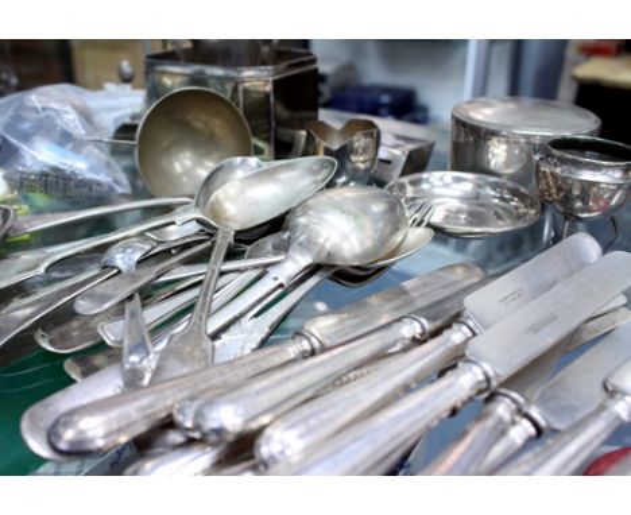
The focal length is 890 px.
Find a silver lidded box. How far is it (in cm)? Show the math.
Pixel: (247, 86)
Edge pixels: (147, 55), (317, 109)
Size in the image = √((317 - 147)² + (109 - 55)²) = 178 px
Physical size ≈ 12.4 cm
Depth = focal length × physical size / size in the image = 890 × 12.4 / 178 = 62.0 cm
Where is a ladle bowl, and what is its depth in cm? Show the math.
Pixel: (188, 139)
Edge pixels: (140, 174), (235, 105)
Size in the image = √((235 - 140)² + (174 - 105)²) = 117 px
Physical size ≈ 7.7 cm
Depth = focal length × physical size / size in the image = 890 × 7.7 / 117 = 58.6 cm
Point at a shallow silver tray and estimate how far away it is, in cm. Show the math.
Pixel: (471, 202)
Edge pixels: (386, 186), (538, 216)
Size in the image = √((538 - 386)² + (216 - 186)²) = 155 px
Physical size ≈ 9.8 cm
Depth = focal length × physical size / size in the image = 890 × 9.8 / 155 = 56.3 cm
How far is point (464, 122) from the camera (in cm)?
58.3
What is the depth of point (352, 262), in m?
0.48
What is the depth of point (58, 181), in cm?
59.5
